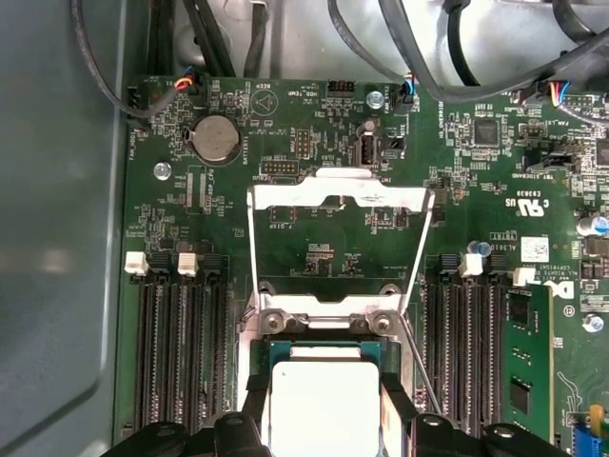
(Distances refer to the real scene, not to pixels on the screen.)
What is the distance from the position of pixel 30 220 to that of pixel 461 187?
16.5cm

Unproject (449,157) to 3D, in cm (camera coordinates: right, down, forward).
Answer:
(6.7, -3.4, 17.2)

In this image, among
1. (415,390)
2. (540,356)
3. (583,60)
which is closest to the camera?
(540,356)

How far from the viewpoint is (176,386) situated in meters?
0.16

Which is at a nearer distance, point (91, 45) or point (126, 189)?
point (91, 45)

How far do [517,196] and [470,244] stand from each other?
32 millimetres

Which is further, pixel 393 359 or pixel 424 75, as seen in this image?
pixel 393 359

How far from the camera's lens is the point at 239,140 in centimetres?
16.4

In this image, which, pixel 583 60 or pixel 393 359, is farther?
pixel 583 60

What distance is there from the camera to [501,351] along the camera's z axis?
161mm

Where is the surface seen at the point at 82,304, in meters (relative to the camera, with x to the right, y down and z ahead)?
(-0.082, 0.027, 0.139)

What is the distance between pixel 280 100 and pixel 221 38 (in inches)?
1.89

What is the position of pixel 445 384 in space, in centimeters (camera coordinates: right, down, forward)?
(6.2, 6.6, 16.3)

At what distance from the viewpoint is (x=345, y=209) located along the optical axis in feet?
0.55

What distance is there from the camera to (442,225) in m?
0.17

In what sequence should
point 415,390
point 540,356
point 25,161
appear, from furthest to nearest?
point 415,390
point 540,356
point 25,161

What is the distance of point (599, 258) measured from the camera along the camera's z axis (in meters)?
0.17

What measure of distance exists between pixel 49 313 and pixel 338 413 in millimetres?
109

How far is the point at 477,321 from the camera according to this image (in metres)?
0.16

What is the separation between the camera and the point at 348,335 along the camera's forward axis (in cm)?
15.5

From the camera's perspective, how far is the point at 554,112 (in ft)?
0.57

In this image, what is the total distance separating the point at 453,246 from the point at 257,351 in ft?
0.32

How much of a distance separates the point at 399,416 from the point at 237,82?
14.9cm
